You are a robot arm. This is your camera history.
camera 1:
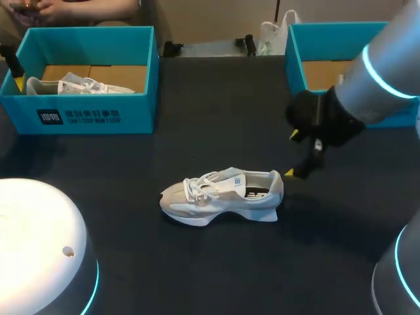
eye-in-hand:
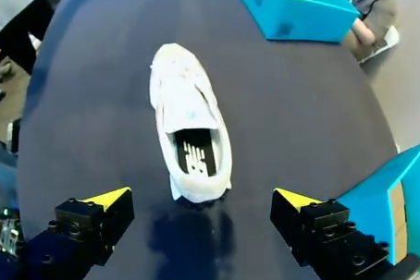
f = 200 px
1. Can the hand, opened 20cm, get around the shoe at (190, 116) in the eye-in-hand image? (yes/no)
yes
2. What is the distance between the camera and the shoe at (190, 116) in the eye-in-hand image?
24.1cm
